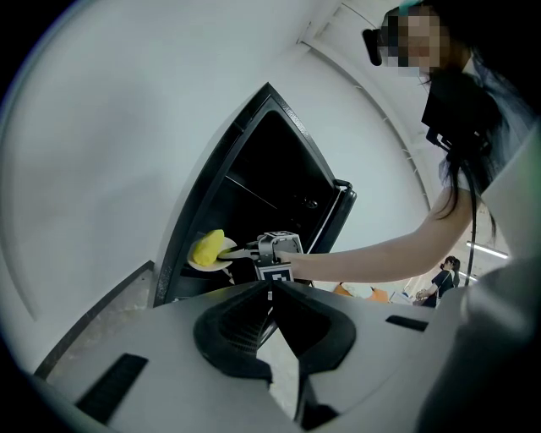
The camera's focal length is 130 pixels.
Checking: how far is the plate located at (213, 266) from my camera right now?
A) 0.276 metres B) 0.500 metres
A) 0.276 metres
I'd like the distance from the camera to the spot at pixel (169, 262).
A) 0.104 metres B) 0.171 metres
B) 0.171 metres
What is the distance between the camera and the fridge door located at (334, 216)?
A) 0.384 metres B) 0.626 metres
A) 0.384 metres
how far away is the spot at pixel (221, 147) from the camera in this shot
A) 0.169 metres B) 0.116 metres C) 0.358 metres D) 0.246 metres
A) 0.169 metres
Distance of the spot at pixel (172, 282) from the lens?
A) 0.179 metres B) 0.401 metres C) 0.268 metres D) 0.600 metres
A) 0.179 metres
